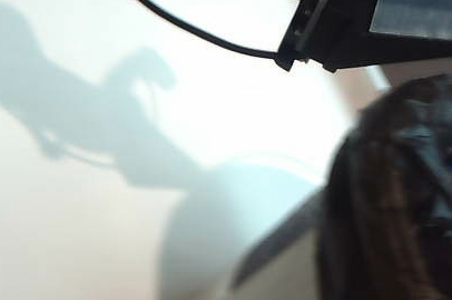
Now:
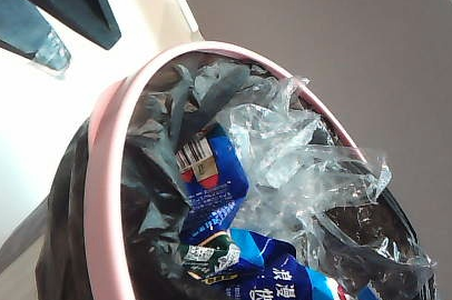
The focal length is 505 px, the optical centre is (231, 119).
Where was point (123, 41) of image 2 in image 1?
[315, 97]
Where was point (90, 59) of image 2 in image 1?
[288, 111]
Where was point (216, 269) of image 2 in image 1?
out of view
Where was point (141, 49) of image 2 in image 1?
[331, 104]
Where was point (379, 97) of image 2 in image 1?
out of view
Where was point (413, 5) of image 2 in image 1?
out of view
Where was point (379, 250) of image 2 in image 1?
out of view
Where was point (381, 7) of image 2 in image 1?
out of view
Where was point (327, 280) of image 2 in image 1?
out of view
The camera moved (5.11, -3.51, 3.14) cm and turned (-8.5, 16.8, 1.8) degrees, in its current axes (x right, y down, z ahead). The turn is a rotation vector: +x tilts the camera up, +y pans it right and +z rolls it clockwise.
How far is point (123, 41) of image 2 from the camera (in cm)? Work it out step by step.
In image 1: (315, 97)
Lens distortion: small
Corrected for the turn = (315, 97) rotated by (8.5, -16.8, -1.8) degrees = (164, 20)
Shift in x = 164 - 123 = 41 px
Pixels from centre = 164 - 231 = -67 px
Depth = (focal length * move right - pixels from centre * move ahead) / shift = (505 * 5.11 - (-67) * 3.14) / 41 = (2580.55 - (-210.38)) / 41 = 2790.93 / 41 = 68.1 cm
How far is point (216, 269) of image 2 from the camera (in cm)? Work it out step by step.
In image 1: out of view, so can't triangulate
Estimated depth: about 25.3 cm
